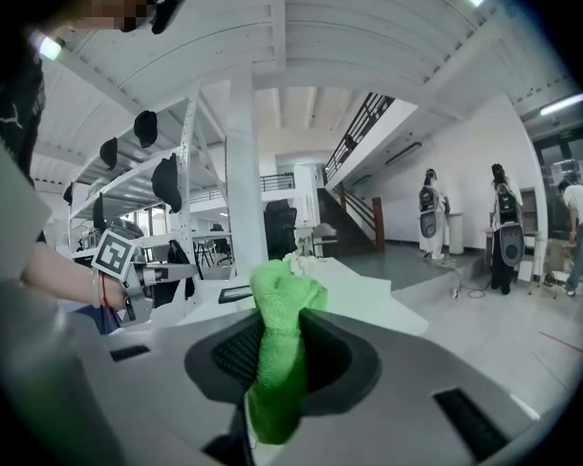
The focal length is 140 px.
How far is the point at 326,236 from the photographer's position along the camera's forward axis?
2777 millimetres

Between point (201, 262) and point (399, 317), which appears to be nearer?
point (399, 317)

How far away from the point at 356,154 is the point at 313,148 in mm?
3250

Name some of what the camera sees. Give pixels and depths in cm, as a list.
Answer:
- cloth [279,307]: 8.6 cm

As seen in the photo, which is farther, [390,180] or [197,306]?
[390,180]

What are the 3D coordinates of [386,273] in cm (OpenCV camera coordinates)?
(131.5, 55.4, 173.9)

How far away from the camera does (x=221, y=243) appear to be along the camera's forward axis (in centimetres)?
369.0

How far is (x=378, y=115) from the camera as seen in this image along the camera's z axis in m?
2.466

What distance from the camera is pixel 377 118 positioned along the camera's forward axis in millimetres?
2457

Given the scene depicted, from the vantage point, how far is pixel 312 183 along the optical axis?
2.966m

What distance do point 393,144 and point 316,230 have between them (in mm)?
2849

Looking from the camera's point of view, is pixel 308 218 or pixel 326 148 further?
pixel 326 148

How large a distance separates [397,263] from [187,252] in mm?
2760

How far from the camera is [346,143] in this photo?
424.6cm

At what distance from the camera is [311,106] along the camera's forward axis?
177.78 inches

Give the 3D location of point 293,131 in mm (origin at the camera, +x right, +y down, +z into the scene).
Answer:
(121, -4707, 5878)

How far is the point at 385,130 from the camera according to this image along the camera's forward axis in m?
2.146

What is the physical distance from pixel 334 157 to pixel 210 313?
243.10 inches
